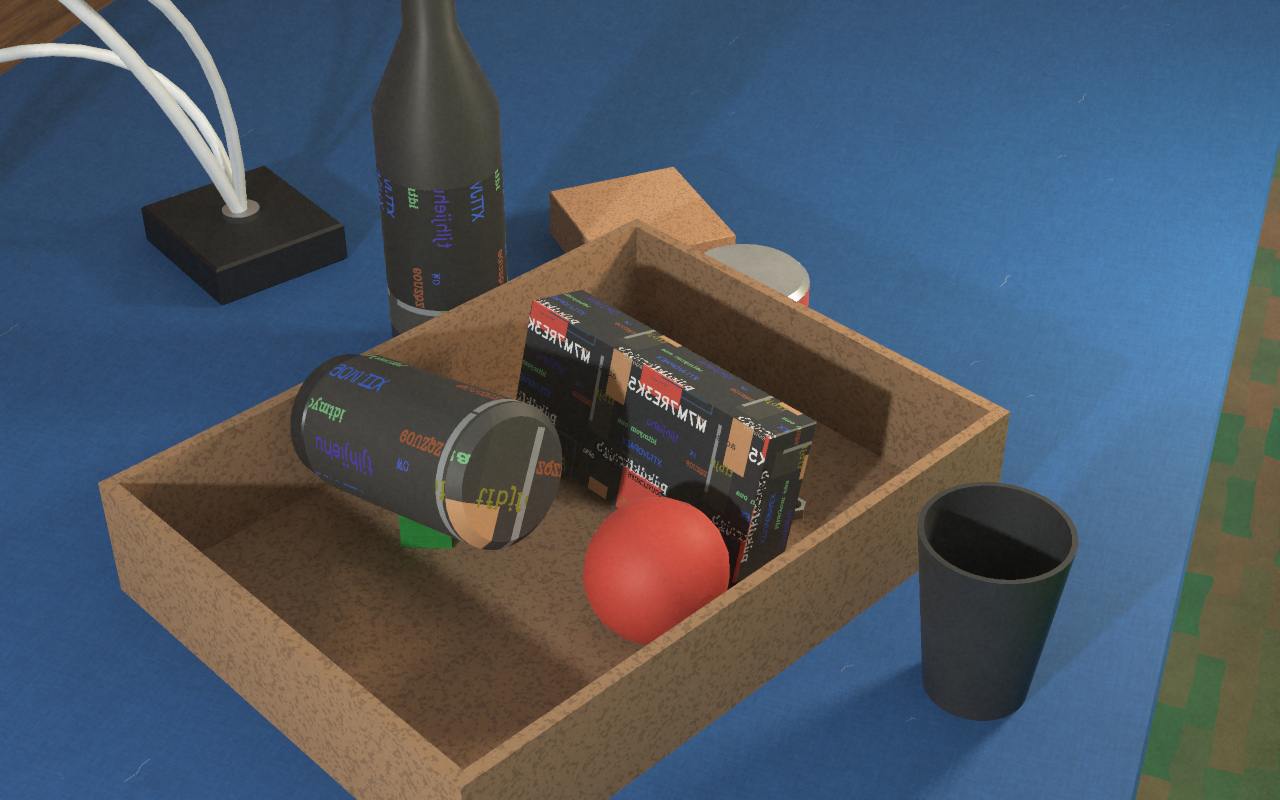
Operator: I'd like to know the distance between the cup at (984, 615) and the box at (665, 424). Measure in meters.
Robot: 0.220
Operator: Let me check the distance from the jar at (428, 448) to the point at (664, 511). Measure in meters.
Robot: 0.125
Operator: I wonder if the point at (209, 363) is further away from the camera than the box at (665, 424).
Robot: yes
Operator: which one is more distant the point at (263, 482) or the point at (76, 774)
Robot: point at (263, 482)
Operator: How far does the camera sit from the cup at (984, 615), in meters?
Robot: 0.882
Operator: Which has the larger depth value, the point at (307, 603) or the point at (379, 799)?
Robot: point at (307, 603)
Operator: How far away from the viewer does the jar at (428, 448) sit, in meters?
Robot: 0.930
